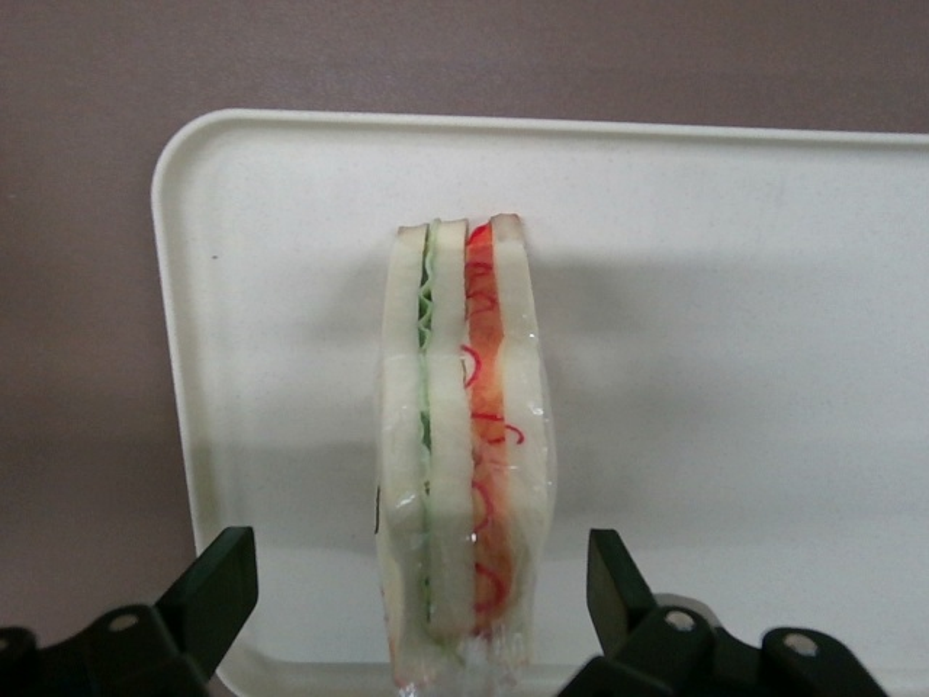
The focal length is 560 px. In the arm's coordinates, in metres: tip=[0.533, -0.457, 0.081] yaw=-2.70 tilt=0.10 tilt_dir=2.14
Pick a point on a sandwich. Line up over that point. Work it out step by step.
Sandwich: at (465, 450)
Where the gripper would land: (426, 536)
Gap right in the image: about 0.012 m
Gap up in the image: about 0.026 m
Image right, in the arm's axes = (cos(yaw), sin(yaw)) = (cos(-2.70), sin(-2.70)) = (-0.904, -0.427)
Image up, in the arm's axes = (-sin(yaw), cos(yaw)) = (0.427, -0.904)
Move = gap right * image right + gap up * image up = 0.012 * (-0.904, -0.427) + 0.026 * (0.427, -0.904) = (0.000, -0.029) m
New position = tip + move = (0.533, -0.457) + (0.000, -0.029) = (0.533, -0.486) m
Distance to move = sqrt(0.000^2 + (-0.029)^2) = 0.029 m
Lined up before the move (within 0.02 m)? 0.029 >= 0.02, so no
